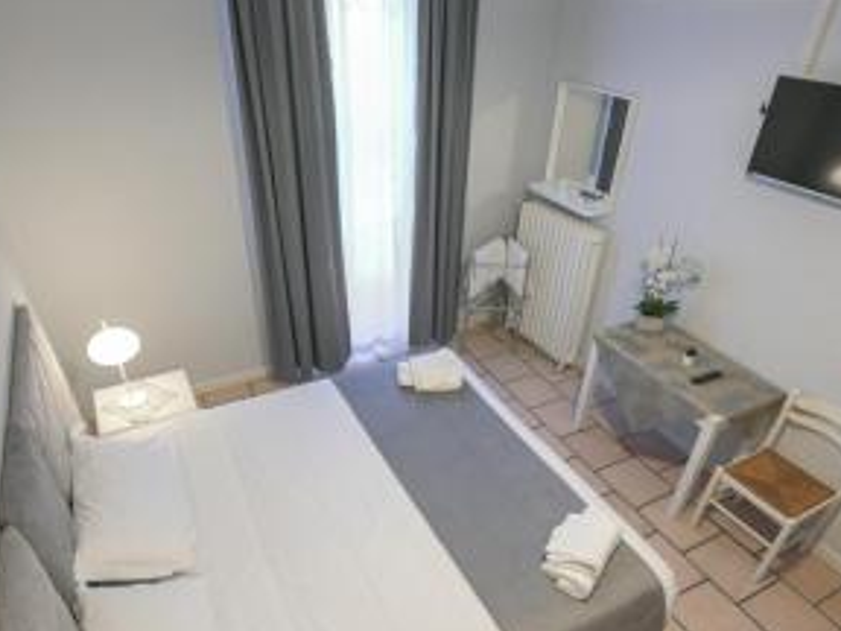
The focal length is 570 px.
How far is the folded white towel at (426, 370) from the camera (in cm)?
259.9
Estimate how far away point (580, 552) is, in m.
1.822
